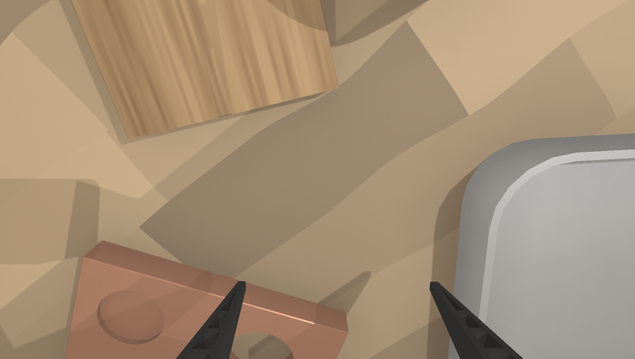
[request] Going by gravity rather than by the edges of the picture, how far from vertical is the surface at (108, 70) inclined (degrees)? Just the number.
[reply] 90
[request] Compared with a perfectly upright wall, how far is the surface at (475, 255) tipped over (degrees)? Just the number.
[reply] 0
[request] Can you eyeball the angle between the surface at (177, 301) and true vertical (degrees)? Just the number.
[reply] 90
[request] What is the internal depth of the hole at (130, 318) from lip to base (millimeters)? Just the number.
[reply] 3
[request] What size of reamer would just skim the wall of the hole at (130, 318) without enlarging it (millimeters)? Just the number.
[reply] 36
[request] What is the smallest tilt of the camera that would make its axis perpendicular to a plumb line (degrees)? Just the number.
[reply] 72
